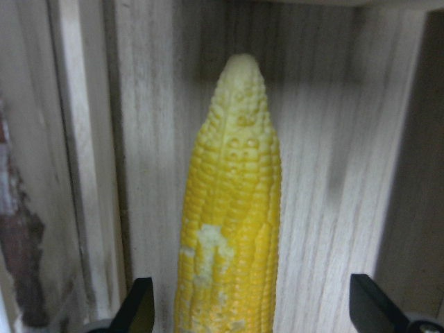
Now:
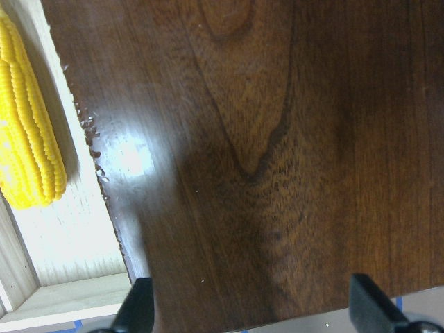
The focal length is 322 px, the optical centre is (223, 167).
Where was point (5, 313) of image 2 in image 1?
out of view
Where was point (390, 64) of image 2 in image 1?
out of view
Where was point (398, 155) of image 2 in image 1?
out of view
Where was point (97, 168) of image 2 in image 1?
out of view
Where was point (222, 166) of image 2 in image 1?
out of view
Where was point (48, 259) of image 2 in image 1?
out of view
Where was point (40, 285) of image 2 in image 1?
out of view
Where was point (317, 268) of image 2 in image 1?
out of view
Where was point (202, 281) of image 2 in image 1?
out of view
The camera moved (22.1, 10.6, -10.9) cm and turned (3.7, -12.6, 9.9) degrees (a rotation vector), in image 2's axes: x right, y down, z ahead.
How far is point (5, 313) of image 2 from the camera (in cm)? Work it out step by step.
Same point in image 1: out of view, so can't triangulate
Depth ≈ 30.0 cm
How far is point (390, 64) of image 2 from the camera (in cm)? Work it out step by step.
Same point in image 1: out of view, so can't triangulate
Depth ≈ 20.3 cm
